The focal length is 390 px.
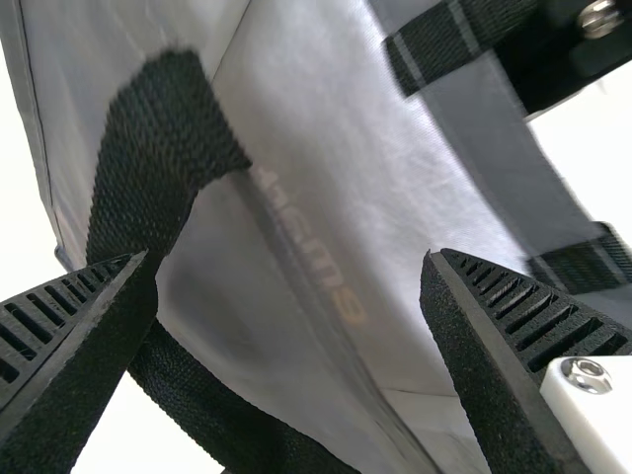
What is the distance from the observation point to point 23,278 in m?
0.378

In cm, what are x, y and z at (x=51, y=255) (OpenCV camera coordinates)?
(-27.3, 1.9, 39.6)

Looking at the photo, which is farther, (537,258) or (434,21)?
(537,258)

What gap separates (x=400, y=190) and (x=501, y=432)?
0.143 meters

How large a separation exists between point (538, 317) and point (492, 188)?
10.7cm

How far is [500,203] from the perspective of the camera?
17.6cm

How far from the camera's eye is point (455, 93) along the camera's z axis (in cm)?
16.1

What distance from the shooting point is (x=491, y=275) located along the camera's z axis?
3.84 inches

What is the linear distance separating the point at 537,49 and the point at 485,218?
73mm

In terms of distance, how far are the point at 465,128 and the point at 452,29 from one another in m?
0.040

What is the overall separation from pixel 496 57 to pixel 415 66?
0.032m

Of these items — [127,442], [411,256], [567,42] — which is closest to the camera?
[567,42]

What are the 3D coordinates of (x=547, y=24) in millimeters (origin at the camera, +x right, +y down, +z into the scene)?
(87, -80, 144)

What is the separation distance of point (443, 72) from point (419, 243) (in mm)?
84

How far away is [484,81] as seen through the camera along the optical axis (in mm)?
154

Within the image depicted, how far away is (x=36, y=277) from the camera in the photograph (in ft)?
1.258

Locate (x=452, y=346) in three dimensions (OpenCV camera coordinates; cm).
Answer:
(3.3, 2.6, 9.3)

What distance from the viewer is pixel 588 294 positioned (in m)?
0.169

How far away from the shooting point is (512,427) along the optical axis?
0.064m

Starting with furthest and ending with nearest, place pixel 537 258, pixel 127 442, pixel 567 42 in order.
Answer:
pixel 127 442, pixel 537 258, pixel 567 42

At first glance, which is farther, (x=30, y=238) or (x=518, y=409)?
(x=30, y=238)

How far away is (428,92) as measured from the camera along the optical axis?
0.168 metres

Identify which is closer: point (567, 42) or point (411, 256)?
point (567, 42)
